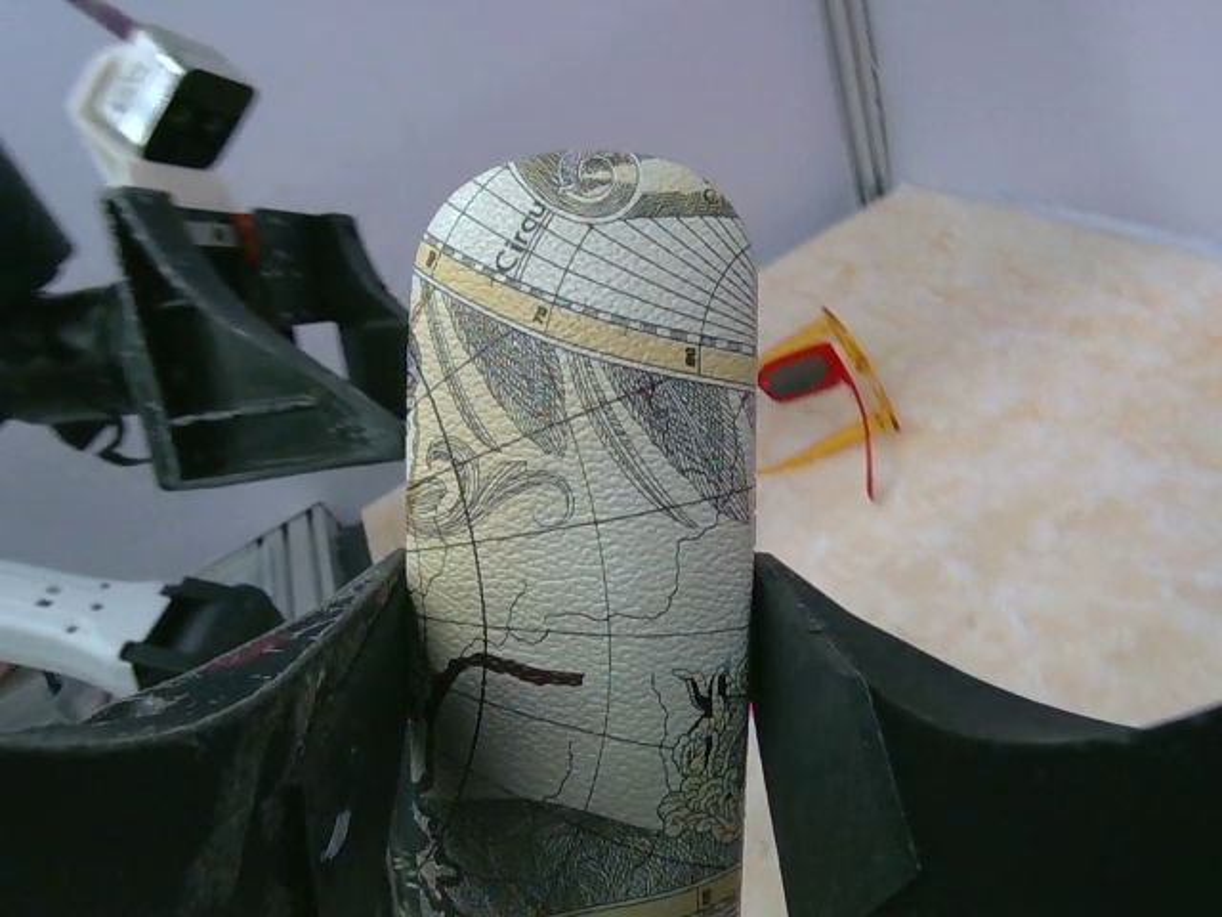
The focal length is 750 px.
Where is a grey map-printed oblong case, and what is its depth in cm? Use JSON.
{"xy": [583, 383], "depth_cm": 11.1}
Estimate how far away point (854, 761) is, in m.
0.085
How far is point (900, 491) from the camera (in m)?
0.522
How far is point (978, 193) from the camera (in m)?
0.767
